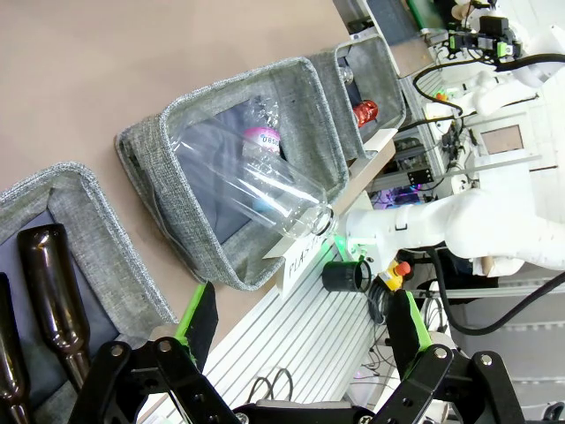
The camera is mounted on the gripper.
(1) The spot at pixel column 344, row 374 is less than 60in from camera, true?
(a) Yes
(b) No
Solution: a
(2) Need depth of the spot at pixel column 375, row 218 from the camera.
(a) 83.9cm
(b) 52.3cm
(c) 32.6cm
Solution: a
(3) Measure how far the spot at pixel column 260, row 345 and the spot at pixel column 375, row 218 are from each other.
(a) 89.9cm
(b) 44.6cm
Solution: b
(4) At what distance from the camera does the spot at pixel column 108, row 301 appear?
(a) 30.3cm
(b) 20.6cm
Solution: a
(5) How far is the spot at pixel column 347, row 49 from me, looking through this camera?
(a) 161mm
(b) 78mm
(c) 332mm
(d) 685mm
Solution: d
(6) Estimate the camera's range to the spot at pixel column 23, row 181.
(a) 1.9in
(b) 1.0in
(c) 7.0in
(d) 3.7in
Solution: c
